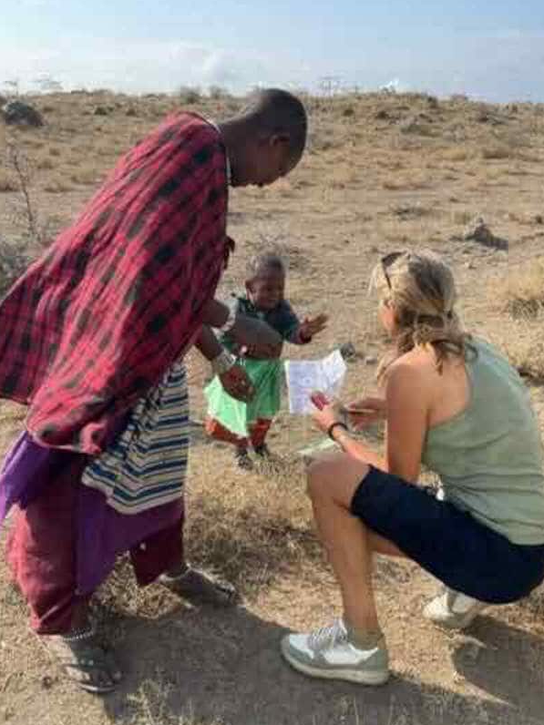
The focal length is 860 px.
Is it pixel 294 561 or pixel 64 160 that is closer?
pixel 294 561

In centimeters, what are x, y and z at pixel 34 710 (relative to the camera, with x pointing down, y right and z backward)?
(99, -68, -243)

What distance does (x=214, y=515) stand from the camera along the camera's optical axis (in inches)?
129

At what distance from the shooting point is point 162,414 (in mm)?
2450

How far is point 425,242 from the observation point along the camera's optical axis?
8.76m

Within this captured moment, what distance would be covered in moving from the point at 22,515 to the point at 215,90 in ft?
96.8

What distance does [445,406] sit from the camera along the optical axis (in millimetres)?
2279

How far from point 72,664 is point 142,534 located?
1.38 feet

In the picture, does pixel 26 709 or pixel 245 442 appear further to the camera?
pixel 245 442

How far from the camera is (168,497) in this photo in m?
2.57

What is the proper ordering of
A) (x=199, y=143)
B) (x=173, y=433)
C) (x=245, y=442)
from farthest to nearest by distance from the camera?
1. (x=245, y=442)
2. (x=173, y=433)
3. (x=199, y=143)

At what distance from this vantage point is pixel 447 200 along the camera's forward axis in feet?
37.7

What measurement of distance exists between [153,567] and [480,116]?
2231 centimetres

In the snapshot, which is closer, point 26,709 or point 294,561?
point 26,709

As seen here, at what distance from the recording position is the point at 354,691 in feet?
8.20

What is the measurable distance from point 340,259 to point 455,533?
585 cm

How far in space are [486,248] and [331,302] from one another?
2.55 metres

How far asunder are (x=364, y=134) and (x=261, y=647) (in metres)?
17.7

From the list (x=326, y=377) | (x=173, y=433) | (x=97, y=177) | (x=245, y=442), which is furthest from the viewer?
(x=97, y=177)

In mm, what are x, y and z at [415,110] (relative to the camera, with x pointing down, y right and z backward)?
(-6831, 3905, -23677)

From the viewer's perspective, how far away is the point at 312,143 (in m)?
17.6

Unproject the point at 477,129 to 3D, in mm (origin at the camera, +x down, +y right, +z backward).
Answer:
(-5487, 4835, -20579)

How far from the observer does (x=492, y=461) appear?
7.73 feet
